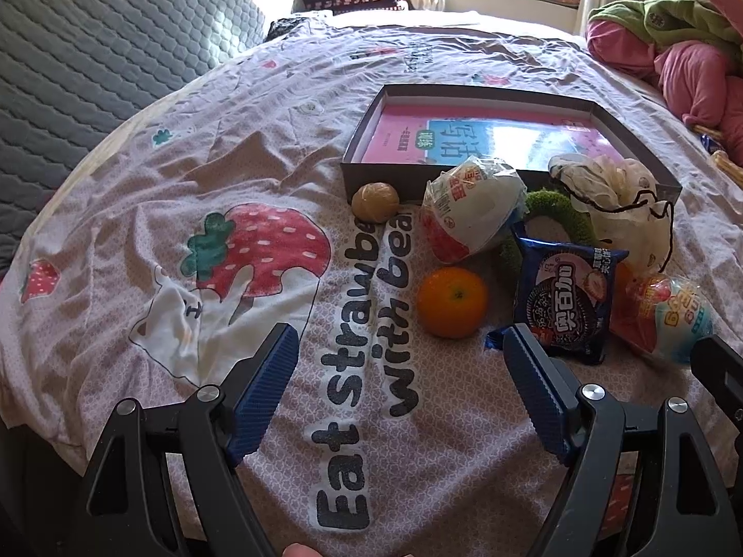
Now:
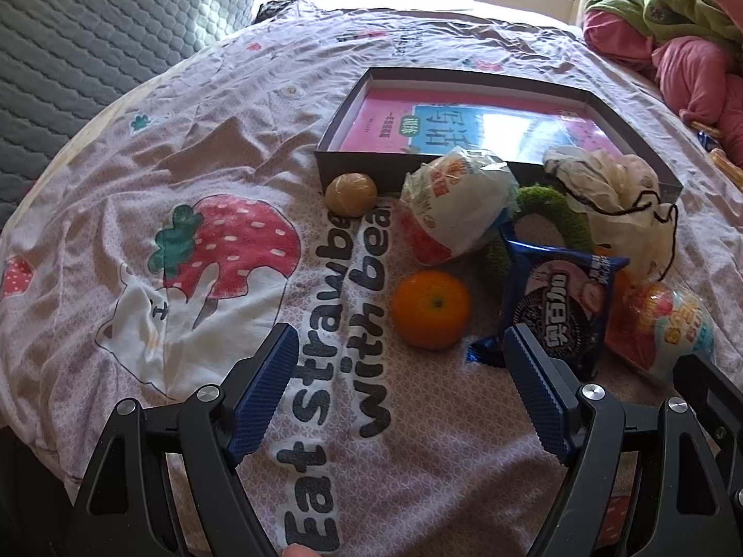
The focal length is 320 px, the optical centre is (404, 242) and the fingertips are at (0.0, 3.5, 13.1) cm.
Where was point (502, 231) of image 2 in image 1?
[513, 229]
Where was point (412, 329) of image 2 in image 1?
[435, 320]
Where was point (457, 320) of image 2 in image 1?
[476, 310]
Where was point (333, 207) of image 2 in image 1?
[359, 214]
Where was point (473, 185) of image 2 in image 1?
[487, 189]
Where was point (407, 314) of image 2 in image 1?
[431, 306]
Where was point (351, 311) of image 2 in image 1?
[380, 305]
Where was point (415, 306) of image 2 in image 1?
[438, 298]
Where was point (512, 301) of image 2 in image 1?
[525, 290]
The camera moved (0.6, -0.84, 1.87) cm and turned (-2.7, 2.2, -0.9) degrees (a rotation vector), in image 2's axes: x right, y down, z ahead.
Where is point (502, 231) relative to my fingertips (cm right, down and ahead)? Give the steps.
Match in image 1: (513, 229)
Lens distortion: small
Without the rotation = (513, 229) rotated by (2.7, -2.2, 0.9) degrees = (500, 216)
Disparity in y = 216 - 231 = -15 px
Pixels from centre = 216 - 242 = -26 px
Depth = (focal length * move down - pixels from centre * move ahead) / disparity = (320 * (-0.84) - (-26) * 1.87) / (-15) = (-268.8 - (-48.62)) / (-15) = -220.18 / (-15) = 14.7 cm
Right of the camera ~ 4.7 cm
Down from the camera ~ -0.6 cm
From the fingertips = (right, down, depth) - fingertips = (4.7, -0.6, 14.7) - (0.0, 3.5, 13.1) = (4.7, -4.1, 1.6) cm
If I closed now, would that point be between the fingertips? no
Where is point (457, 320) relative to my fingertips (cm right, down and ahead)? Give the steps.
Match in image 1: (476, 310)
Lens distortion: small
Without the rotation = (476, 310) rotated by (2.7, -2.2, 0.9) degrees = (462, 295)
Disparity in y = 295 - 320 = -25 px
Pixels from centre = 295 - 242 = 53 px
Depth = (focal length * move down - pixels from centre * move ahead) / disparity = (320 * (-0.84) - 53 * 1.87) / (-25) = (-268.8 - 99.11) / (-25) = -367.91 / (-25) = 14.7 cm
Right of the camera = (x - centre x) * depth / focal length = (457 - 404) * 14.7 / 320 = 2.4 cm
Down from the camera = (y - centre y) * depth / focal length = (320 - 242) * 14.7 / 320 = 3.6 cm
From the fingertips = (right, down, depth) - fingertips = (2.4, 3.6, 14.7) - (0.0, 3.5, 13.1) = (2.4, 0.1, 1.6) cm
If I closed now, would that point be between the fingertips? no
